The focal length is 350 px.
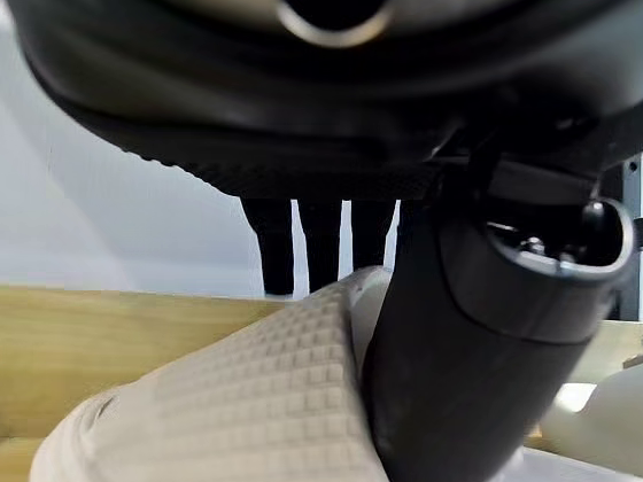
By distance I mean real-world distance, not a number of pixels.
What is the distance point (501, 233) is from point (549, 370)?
2.8cm

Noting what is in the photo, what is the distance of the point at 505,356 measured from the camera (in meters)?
0.059

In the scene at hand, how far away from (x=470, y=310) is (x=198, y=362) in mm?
89

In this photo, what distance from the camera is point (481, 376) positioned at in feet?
0.202

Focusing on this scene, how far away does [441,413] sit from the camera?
0.068 m

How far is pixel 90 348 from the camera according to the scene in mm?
185

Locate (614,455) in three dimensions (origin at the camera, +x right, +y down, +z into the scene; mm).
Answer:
(174, 127, 182)

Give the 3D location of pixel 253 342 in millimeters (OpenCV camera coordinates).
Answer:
(-20, 30, 102)

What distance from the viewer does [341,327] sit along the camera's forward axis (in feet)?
0.282

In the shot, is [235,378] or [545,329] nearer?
[545,329]

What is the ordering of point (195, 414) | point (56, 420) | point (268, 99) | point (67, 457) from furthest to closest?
point (56, 420)
point (67, 457)
point (195, 414)
point (268, 99)

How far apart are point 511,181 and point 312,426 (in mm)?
68

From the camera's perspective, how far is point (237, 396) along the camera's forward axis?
0.093m

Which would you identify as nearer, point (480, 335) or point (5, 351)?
point (480, 335)

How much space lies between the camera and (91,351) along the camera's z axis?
0.605 feet

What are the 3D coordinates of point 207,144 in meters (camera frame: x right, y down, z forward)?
(-0.019, -0.017, 0.064)

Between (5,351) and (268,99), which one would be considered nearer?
(268,99)

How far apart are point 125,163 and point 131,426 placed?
0.653 ft

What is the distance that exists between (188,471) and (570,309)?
10.1cm

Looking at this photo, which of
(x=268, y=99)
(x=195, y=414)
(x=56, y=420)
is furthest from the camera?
(x=56, y=420)

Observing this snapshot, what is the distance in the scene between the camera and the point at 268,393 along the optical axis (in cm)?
8.9

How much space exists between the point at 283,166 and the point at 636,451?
0.811 ft

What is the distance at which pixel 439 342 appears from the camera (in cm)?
6.3
